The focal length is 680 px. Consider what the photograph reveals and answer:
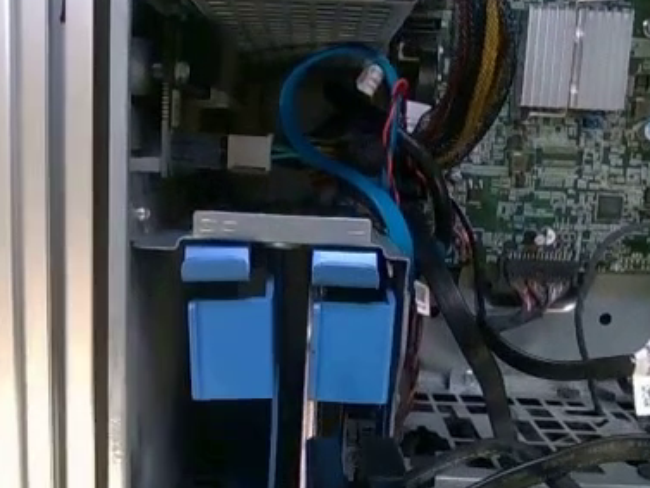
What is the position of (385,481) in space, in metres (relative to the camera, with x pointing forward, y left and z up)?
(0.130, -0.012, -0.046)

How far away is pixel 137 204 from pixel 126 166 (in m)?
0.016

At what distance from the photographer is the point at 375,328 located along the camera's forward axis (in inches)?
6.76

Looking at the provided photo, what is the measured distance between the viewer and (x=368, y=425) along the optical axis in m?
0.181

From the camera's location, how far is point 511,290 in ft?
1.008

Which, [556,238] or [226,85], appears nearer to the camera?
[226,85]

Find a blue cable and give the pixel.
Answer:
(290, 109)

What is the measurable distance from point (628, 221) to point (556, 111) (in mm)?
60

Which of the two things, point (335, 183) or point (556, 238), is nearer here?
point (335, 183)

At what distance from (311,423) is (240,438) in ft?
0.392

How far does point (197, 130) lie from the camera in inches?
7.88

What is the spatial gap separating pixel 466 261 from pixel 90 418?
200 mm

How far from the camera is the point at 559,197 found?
304 millimetres

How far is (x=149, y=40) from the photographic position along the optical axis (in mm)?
171

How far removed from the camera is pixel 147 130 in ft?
0.585

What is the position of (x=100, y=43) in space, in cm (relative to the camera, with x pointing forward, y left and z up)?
(15.0, 5.0, 4.5)

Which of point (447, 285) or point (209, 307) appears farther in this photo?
point (447, 285)

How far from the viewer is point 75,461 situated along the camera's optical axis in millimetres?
339
